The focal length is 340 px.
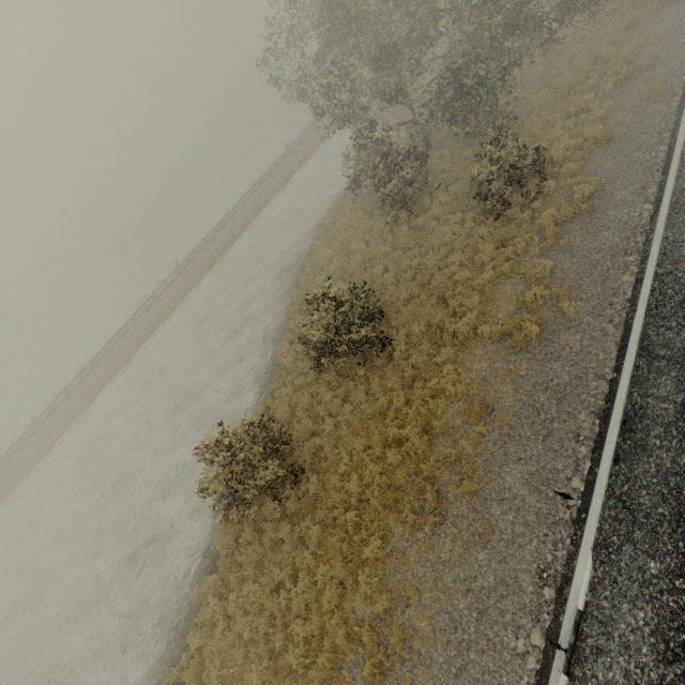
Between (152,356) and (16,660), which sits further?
(152,356)

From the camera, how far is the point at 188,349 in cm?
2203

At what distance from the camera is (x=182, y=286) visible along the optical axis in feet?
92.9

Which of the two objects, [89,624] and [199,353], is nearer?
[89,624]

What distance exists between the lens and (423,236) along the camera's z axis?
15.8 m

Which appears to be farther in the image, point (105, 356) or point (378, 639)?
point (105, 356)

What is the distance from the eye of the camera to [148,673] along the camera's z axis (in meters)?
10.0

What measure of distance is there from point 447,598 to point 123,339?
28.4m

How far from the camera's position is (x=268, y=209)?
3122 cm

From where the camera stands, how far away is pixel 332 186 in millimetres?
26062

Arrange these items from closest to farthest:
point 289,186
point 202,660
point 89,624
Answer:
point 202,660, point 89,624, point 289,186

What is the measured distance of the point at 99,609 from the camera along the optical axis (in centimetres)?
1267

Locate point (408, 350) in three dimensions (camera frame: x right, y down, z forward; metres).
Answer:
(2.33, 0.28, 12.14)

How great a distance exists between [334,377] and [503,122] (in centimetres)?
1414

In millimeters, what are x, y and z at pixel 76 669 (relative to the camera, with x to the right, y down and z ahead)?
(-8991, 11053, 11578)

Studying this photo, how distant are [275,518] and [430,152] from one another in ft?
66.5

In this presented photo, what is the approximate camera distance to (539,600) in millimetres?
6449

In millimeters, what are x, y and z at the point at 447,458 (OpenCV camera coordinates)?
(2655, 2924, 8625)

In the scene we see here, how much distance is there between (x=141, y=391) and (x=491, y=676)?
73.5ft

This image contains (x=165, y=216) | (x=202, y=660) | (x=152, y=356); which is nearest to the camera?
(x=202, y=660)
